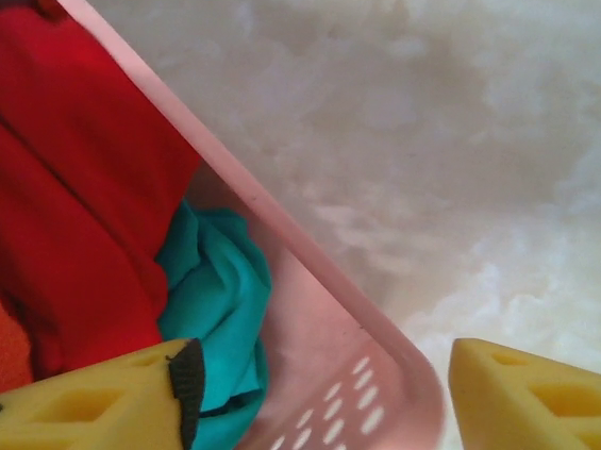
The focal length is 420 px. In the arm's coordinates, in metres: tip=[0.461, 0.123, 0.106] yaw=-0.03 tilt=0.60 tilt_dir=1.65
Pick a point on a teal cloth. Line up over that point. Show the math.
Teal cloth: pixel (213, 281)
Where the gripper would land: (339, 310)
Offset right in the picture ≈ -0.047 m
Offset up in the picture ≈ 0.015 m
Picture right, in the arm's axes = (cos(yaw), sin(yaw)) = (cos(-0.03), sin(-0.03)) = (1.000, -0.030)
Picture up, in the arm's axes = (-sin(yaw), cos(yaw)) = (0.030, 1.000)
Move = offset right × picture right + offset up × picture up = -0.047 × (1.000, -0.030) + 0.015 × (0.030, 1.000) = (-0.047, 0.016) m
Goal = tip + move = (0.461, 0.123) + (-0.047, 0.016) = (0.414, 0.139) m
Length of the move = √((-0.047)² + 0.016²) = 0.050 m
Lined up before moving (within 0.02 m)? 0.050 ≥ 0.02, so no
